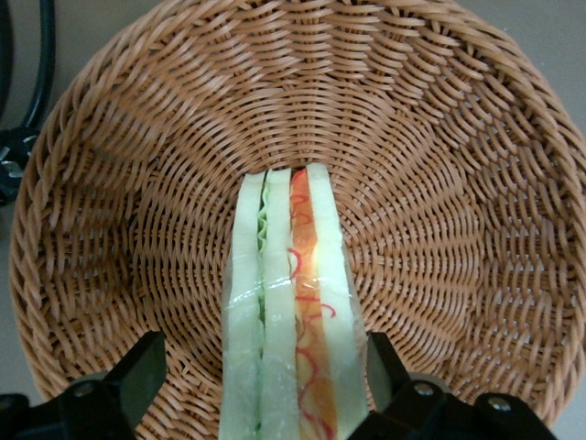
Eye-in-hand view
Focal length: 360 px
What depth would a depth sensor at the camera report for the surface at (x=393, y=197) in cm?
Depth: 21.2 centimeters.
What depth would a depth sensor at the camera report for the surface at (x=226, y=152) in cm?
Depth: 20.9 centimeters.
What depth would a depth sensor at the camera report for the surface at (x=66, y=67) in cm?
Depth: 21.7 centimeters.
What depth would a depth sensor at the camera report for the surface at (x=168, y=71) in cm?
Depth: 18.1 centimeters.
What depth would a depth sensor at the camera report for the surface at (x=466, y=225) in cm?
Depth: 21.5 centimeters.
What depth would a depth sensor at the camera report for the surface at (x=309, y=403) in cm?
Depth: 11.9 centimeters.
Between the surface at (x=466, y=225) and the surface at (x=309, y=403), what's the distance in cm?
My estimate is 15.1 centimeters.
